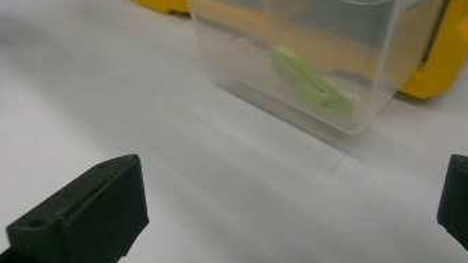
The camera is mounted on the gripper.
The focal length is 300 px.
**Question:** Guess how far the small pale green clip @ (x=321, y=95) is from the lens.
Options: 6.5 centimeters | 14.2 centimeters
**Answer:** 14.2 centimeters

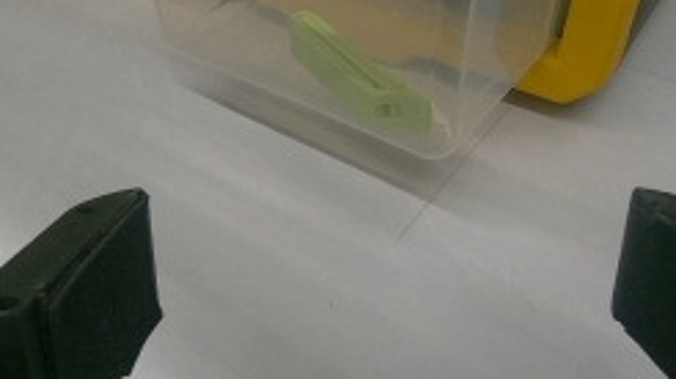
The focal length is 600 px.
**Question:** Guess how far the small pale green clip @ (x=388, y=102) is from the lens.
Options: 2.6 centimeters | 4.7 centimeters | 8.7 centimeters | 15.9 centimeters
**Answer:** 15.9 centimeters

